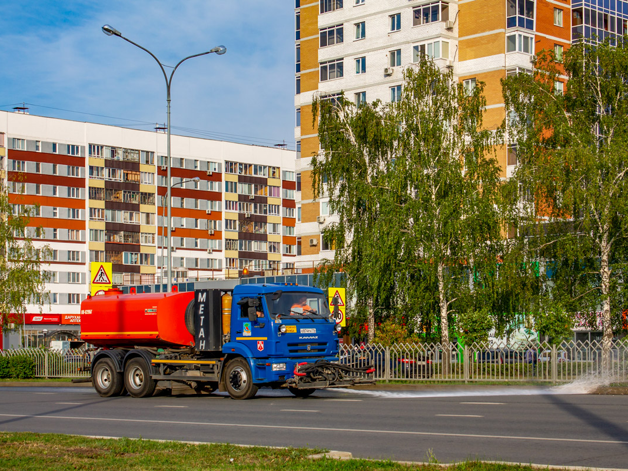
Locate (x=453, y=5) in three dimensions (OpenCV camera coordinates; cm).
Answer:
(1018, -1682, 6065)

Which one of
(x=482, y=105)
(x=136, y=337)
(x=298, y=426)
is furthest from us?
(x=482, y=105)

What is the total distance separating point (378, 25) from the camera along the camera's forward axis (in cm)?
6377

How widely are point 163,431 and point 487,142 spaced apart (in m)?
23.8

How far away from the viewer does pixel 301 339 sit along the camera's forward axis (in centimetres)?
2273

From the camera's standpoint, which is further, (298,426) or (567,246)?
(567,246)

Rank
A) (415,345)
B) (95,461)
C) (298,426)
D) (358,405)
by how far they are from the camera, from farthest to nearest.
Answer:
1. (415,345)
2. (358,405)
3. (298,426)
4. (95,461)

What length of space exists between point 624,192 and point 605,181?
2.78ft

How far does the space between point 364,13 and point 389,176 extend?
33507 mm

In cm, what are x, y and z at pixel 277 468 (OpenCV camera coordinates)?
(-43, 276, 984)

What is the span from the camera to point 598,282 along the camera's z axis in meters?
34.1

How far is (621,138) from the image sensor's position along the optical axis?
3245cm

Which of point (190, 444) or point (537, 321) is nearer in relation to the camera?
point (190, 444)

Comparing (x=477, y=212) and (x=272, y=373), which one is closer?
(x=272, y=373)

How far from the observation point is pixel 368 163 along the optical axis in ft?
123

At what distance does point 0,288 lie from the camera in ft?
203

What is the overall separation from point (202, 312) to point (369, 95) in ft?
141

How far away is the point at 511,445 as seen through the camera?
11.7 m

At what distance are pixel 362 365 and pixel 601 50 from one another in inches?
662

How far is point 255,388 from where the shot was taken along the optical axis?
22499mm

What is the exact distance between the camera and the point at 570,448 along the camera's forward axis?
11.3 m

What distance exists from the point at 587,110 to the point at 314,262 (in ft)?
113

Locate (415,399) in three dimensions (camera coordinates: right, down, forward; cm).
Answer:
(271, 439, 2225)
